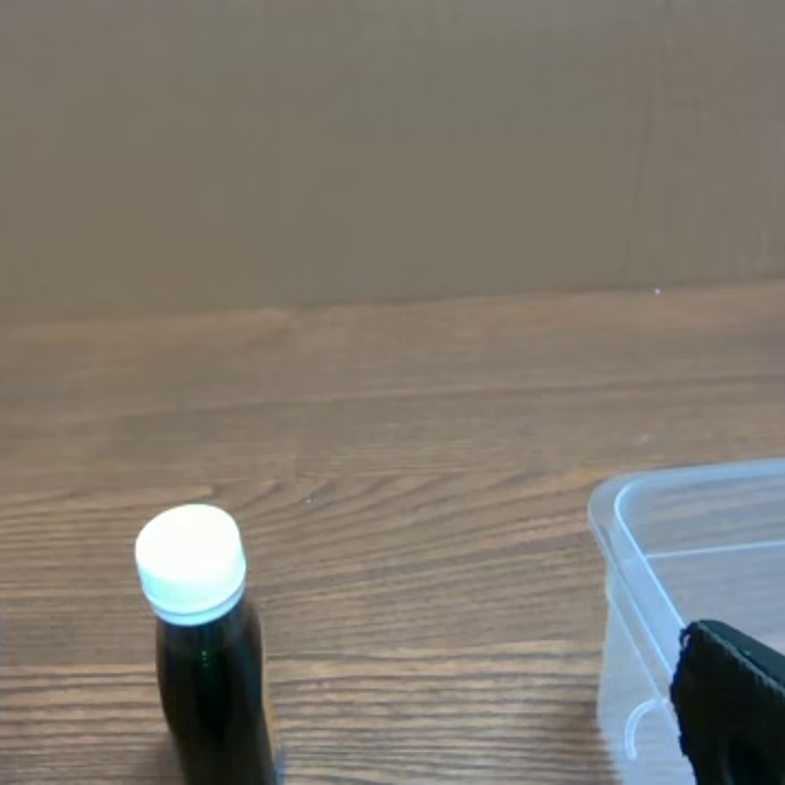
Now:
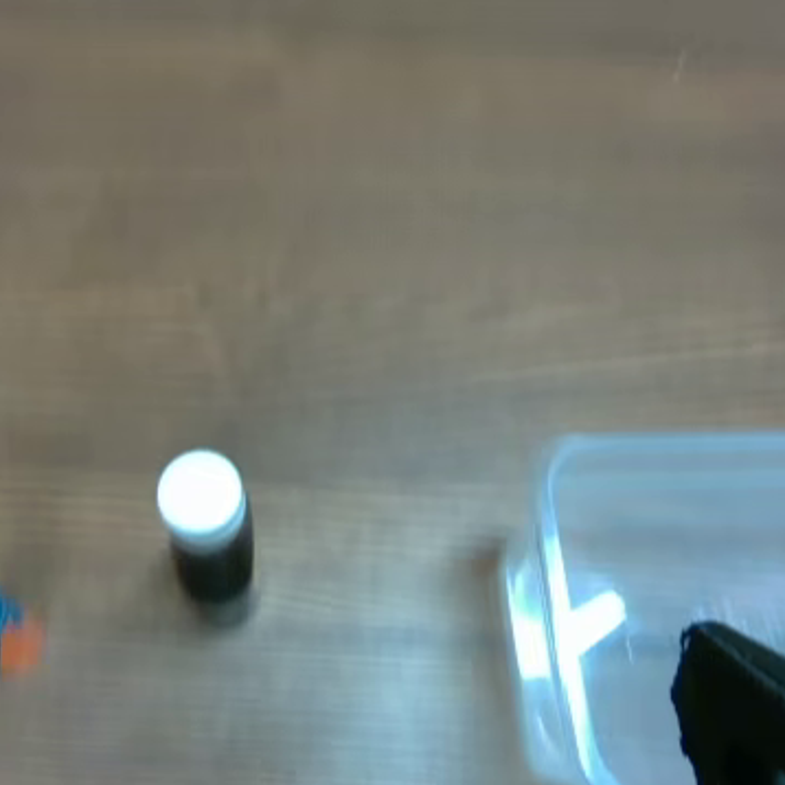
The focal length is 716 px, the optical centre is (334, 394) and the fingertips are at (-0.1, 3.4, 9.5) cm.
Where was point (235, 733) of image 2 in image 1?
out of view
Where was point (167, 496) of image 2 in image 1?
[149, 551]
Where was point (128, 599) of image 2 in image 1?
out of view
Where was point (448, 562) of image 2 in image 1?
[529, 731]
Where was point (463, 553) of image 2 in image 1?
[546, 720]
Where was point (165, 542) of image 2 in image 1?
[160, 723]
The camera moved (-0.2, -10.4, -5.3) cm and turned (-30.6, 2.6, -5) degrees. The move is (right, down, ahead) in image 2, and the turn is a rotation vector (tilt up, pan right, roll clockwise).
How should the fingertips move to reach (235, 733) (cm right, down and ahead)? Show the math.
Match in image 1: out of view, so can't triangulate
Depth by eye ~ 31.0 cm
Right of the camera = (x - centre x) * depth / focal length = (235 - 334) * 31.0 / 716 = -4.3 cm
Down from the camera = (y - centre y) * depth / focal length = (733 - 394) * 31.0 / 716 = 14.7 cm
Offset = (right, down, depth) - fingertips = (-4.3, 14.7, 31.0) - (-0.1, 3.4, 9.5) = (-4.2, 11.3, 21.5) cm
Would closing now pinch that exact spot? no
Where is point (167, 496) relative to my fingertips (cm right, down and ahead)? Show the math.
Match in image 1: (149, 551)
Lens distortion: small
With the camera's turn undone = (149, 551) rotated by (30.6, -2.6, 5) degrees = (110, 138)
Parallax in y = 138 - 496 = -358 px
Pixels from centre = 138 - 394 = -256 px
Depth = (focal length * move down - pixels from centre * move ahead) / parallax = (716 * (-10.4) - (-256) * (-5.3)) / (-358) = (-7446.4 - 1356.8) / (-358) = -8803.2 / (-358) = 24.6 cm
Right of the camera = (x - centre x) * depth / focal length = (167 - 334) * 24.6 / 716 = -5.7 cm
Down from the camera = (y - centre y) * depth / focal length = (496 - 394) * 24.6 / 716 = 3.5 cm
Offset = (right, down, depth) - fingertips = (-5.7, 3.5, 24.6) - (-0.1, 3.4, 9.5) = (-5.6, 0.1, 15.1) cm
Would closing now pinch that exact spot? no
